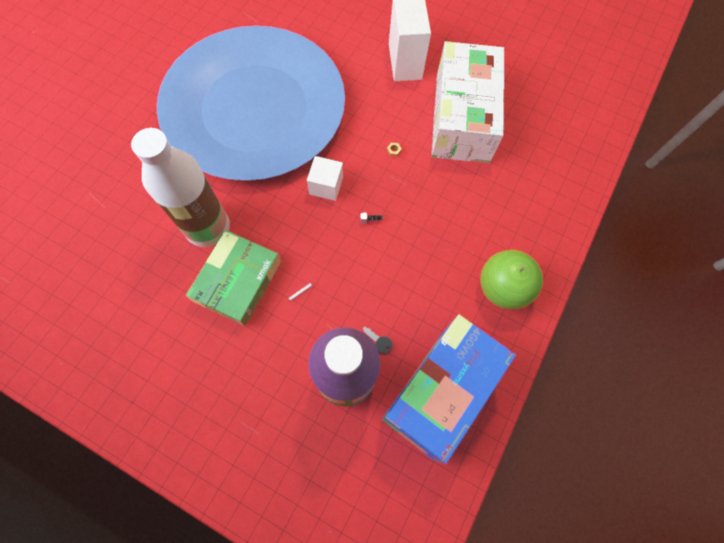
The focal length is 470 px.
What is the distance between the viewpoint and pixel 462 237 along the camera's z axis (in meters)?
0.587

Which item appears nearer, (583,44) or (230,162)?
(230,162)

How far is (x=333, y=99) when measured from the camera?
2.069ft

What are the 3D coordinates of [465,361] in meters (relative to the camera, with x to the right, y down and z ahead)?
(0.100, 0.087, 0.455)

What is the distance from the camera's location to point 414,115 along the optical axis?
2.118 feet

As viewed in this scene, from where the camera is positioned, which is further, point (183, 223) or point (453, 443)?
point (183, 223)

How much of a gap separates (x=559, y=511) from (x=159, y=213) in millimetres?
1195

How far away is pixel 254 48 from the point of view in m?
0.663

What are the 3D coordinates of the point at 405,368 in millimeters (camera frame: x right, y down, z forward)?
(50, 110, 533)

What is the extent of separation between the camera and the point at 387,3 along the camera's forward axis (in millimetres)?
711

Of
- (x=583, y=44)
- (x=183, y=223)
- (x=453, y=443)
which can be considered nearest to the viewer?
(x=453, y=443)

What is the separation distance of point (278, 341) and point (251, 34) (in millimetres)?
433

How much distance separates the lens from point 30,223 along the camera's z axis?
0.582 m

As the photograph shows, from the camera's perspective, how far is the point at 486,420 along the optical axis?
51.7 cm

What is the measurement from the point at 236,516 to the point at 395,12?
0.614m

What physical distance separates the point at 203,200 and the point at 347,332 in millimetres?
212

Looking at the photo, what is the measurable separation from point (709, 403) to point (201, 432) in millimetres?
1398

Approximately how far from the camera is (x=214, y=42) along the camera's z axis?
0.655 m

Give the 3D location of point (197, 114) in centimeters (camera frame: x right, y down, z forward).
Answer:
(-22.0, -21.0, 63.2)

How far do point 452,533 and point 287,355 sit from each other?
252mm

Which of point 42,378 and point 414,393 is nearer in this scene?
point 414,393

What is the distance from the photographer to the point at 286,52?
0.661m

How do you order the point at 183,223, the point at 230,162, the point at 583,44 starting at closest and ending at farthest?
the point at 183,223
the point at 230,162
the point at 583,44
